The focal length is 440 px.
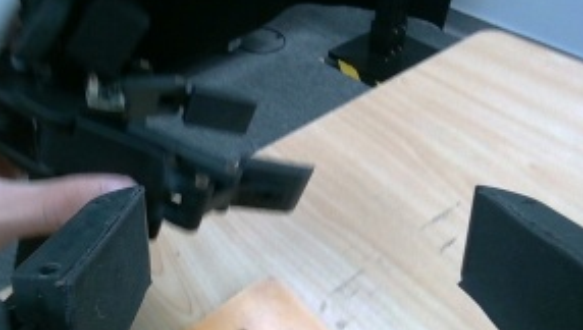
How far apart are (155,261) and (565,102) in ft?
1.313

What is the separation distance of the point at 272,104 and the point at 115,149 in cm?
130.2

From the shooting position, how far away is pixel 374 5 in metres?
1.595

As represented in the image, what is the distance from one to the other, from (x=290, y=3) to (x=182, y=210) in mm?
1611

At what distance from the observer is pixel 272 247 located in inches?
12.59

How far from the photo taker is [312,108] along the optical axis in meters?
1.427

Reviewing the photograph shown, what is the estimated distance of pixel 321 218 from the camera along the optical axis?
0.338m

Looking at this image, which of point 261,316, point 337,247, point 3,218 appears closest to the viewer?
point 3,218

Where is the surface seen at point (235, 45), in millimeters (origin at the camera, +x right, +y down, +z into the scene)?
(-215, -451, 1690)

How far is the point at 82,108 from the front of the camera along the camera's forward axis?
0.531 ft

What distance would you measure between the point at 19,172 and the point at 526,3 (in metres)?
1.689

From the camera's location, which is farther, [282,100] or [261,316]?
[282,100]

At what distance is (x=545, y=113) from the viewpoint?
0.425m

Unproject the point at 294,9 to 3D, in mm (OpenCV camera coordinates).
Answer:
(10, -665, 1921)

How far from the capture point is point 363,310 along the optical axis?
0.927 feet

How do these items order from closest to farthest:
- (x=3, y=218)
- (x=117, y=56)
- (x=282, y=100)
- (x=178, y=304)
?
(x=3, y=218) < (x=117, y=56) < (x=178, y=304) < (x=282, y=100)

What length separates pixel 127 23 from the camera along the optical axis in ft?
0.528

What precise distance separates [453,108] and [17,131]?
0.378 meters

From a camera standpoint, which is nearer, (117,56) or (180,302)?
(117,56)

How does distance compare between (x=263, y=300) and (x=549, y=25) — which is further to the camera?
(x=549, y=25)

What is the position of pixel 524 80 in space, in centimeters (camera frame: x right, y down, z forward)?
(23.6, -8.5, 46.4)

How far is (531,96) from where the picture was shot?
1.459ft

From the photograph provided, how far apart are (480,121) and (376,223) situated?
0.533ft
